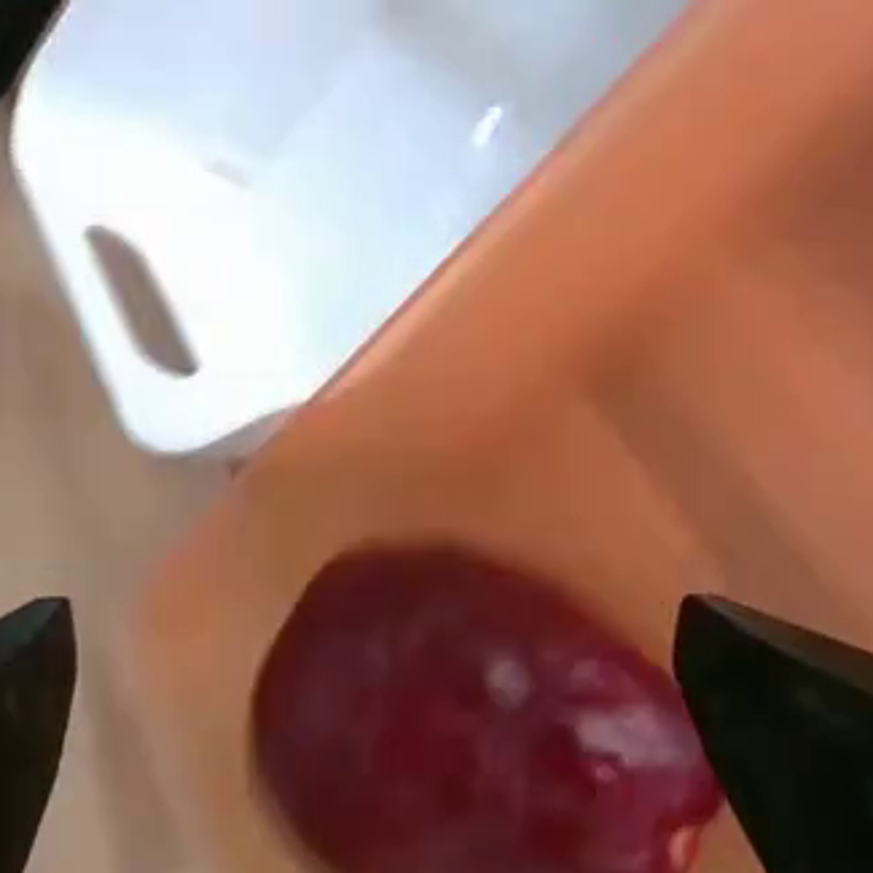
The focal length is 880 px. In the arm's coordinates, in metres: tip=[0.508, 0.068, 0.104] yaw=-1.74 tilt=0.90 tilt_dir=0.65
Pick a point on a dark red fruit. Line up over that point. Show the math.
Dark red fruit: at (506, 780)
Where the gripper would land: (640, 648)
Offset right in the image ≈ -0.021 m
Offset up in the image ≈ -0.025 m
Image right, in the arm's axes = (cos(yaw), sin(yaw)) = (cos(-1.74), sin(-1.74)) = (-0.168, -0.986)
Image up, in the arm's axes = (-sin(yaw), cos(yaw)) = (0.986, -0.168)
Move = offset right × image right + offset up × image up = -0.021 × (-0.168, -0.986) + (-0.025) × (0.986, -0.168) = (-0.021, 0.025) m
New position = tip + move = (0.508, 0.068) + (-0.021, 0.025) = (0.487, 0.093) m
Length of the move = √((-0.021)² + 0.025²) = 0.033 m
Lined up before moving (within 0.02 m)? 0.033 ≥ 0.02, so no
